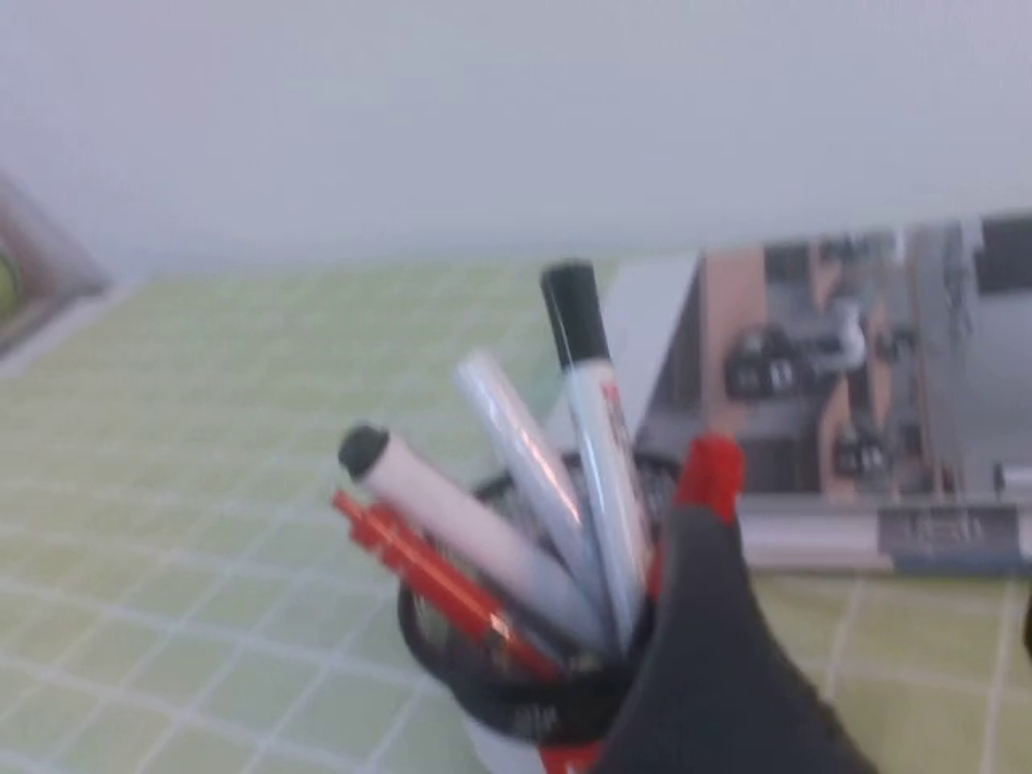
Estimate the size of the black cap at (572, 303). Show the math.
True size ≈ 2.8 cm
Endpoints: (563, 263), (586, 360)
Size in the image = √((586 − 563)² + (360 − 263)²) = 100 px
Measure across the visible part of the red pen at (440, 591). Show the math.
True size ≈ 1.1 cm
Endpoints: (430, 603), (459, 570)
Size in the image = √((459 − 430)² + (603 − 570)²) = 44 px
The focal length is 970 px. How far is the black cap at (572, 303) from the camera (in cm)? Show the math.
Depth = focal length × true size ÷ size in the image = 970 × 2.8 ÷ 100 = 27.2 cm
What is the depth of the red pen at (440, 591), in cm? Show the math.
Depth = focal length × true size ÷ size in the image = 970 × 1.1 ÷ 44 = 24.2 cm
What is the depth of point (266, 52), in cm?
68.2
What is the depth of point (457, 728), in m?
0.343
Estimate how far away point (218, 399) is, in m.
0.648
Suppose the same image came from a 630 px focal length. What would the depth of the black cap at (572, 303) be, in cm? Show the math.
Depth = focal length × true size ÷ size in the image = 630 × 2.8 ÷ 100 = 17.6 cm
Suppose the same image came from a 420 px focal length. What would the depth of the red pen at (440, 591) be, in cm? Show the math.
Depth = focal length × true size ÷ size in the image = 420 × 1.1 ÷ 44 = 10.5 cm
